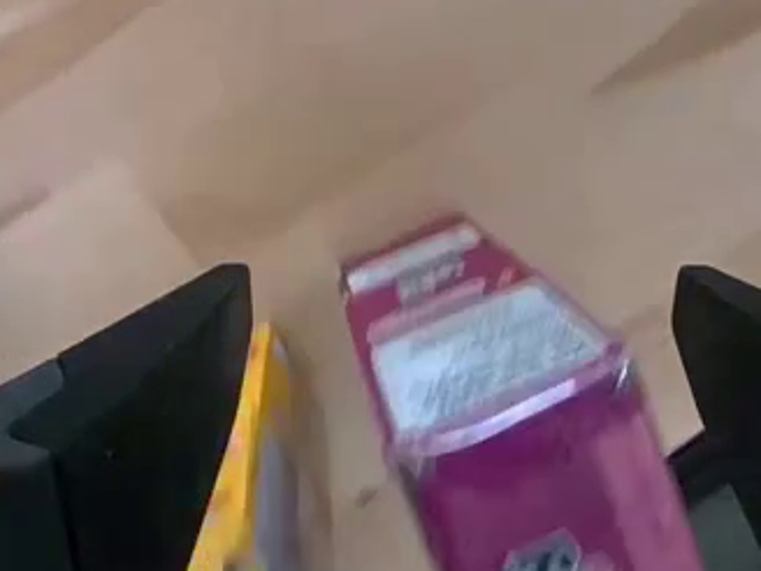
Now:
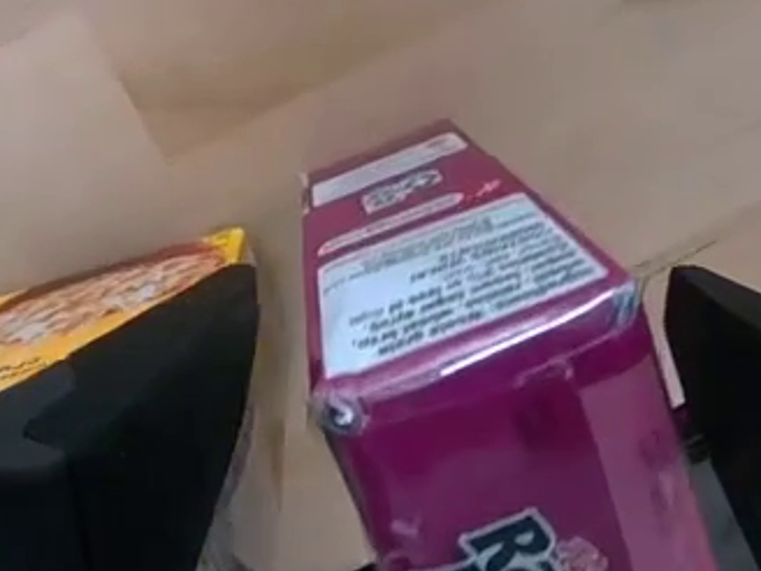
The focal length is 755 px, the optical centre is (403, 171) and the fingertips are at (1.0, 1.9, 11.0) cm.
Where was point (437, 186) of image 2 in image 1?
[461, 276]
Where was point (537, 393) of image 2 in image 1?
[559, 443]
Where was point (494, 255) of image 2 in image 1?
[517, 336]
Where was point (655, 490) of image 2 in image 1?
[654, 518]
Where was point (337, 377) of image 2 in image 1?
[405, 438]
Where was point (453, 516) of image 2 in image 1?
[501, 541]
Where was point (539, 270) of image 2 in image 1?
[554, 349]
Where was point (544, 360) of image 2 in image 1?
[563, 418]
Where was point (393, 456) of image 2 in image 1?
[453, 497]
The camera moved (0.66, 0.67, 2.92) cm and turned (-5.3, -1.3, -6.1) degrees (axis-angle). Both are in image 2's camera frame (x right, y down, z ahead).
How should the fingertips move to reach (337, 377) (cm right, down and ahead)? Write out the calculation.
Match in image 1: (405, 438)
Lens distortion: small
Without the rotation = (405, 438) rotated by (5.3, 1.3, 6.1) degrees = (398, 361)
Disparity in x = 398 − 337 = 61 px
Pixels from centre = 398 − 403 = -5 px
Depth = (focal length × move right − pixels from centre × move ahead) ÷ disparity = (755 × 0.66 − (-5) × 2.92) ÷ 61 = (498.3 − (-14.6)) ÷ 61 = 512.9 ÷ 61 = 8.4 cm
Right of the camera = (x − centre x) × depth ÷ focal length = (337 − 403) × 8.4 ÷ 755 = -0.7 cm
Down from the camera = (y − centre y) × depth ÷ focal length = (377 − 171) × 8.4 ÷ 755 = 2.3 cm
Offset = (right, down, depth) − fingertips = (-0.7, 2.3, 8.4) − (1.0, 1.9, 11.0) = (-1.7, 0.4, -2.6) cm
Between the fingers? maybe
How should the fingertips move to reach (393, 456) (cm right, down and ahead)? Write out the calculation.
Match in image 1: (453, 497)
Lens distortion: small
Without the rotation = (453, 497) rotated by (5.3, 1.3, 6.1) degrees = (438, 422)
Disparity in x = 438 − 393 = 45 px
Pixels from centre = 438 − 403 = 35 px
Depth = (focal length × move right − pixels from centre × move ahead) ÷ disparity = (755 × 0.66 − 35 × 2.92) ÷ 45 = (498.3 − 102.2) ÷ 45 = 396.1 ÷ 45 = 8.8 cm
Right of the camera = (x − centre x) × depth ÷ focal length = (393 − 403) × 8.8 ÷ 755 = -0.1 cm
Down from the camera = (y − centre y) × depth ÷ focal length = (456 − 171) × 8.8 ÷ 755 = 3.3 cm
Offset = (right, down, depth) − fingertips = (-0.1, 3.3, 8.8) − (1.0, 1.9, 11.0) = (-1.1, 1.4, -2.2) cm
Between the fingers? maybe
